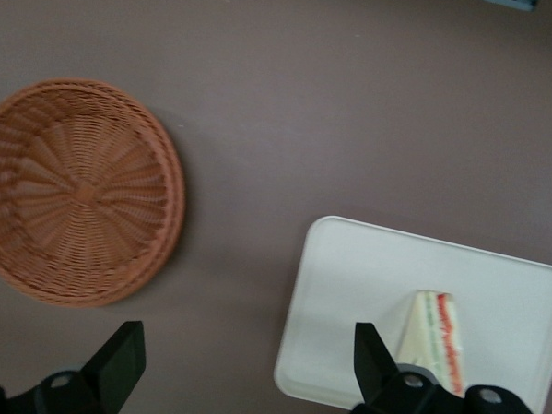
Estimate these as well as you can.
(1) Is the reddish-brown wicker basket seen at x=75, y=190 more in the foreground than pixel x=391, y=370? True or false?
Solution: False.
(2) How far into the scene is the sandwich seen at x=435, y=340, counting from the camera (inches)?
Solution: Roughly 17.7in.
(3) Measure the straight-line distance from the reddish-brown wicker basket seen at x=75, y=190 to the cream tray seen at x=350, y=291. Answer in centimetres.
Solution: Roughly 40.9cm.
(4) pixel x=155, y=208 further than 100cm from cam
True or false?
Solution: False.
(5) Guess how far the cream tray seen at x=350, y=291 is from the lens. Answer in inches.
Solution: Roughly 19.8in.
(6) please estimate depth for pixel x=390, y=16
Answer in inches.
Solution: Roughly 19.1in.
